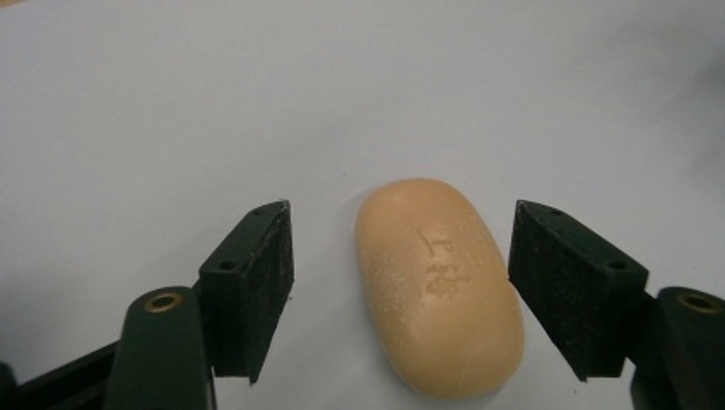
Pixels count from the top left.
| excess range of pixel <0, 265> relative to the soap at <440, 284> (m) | 0.023 |
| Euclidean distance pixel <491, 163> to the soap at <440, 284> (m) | 0.090 |
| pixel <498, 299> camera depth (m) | 0.138 |
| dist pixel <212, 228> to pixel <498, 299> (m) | 0.129 |
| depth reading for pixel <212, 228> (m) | 0.174 |
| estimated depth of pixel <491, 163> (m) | 0.200 |
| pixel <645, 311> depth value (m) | 0.067 |
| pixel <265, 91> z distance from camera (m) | 0.223 |
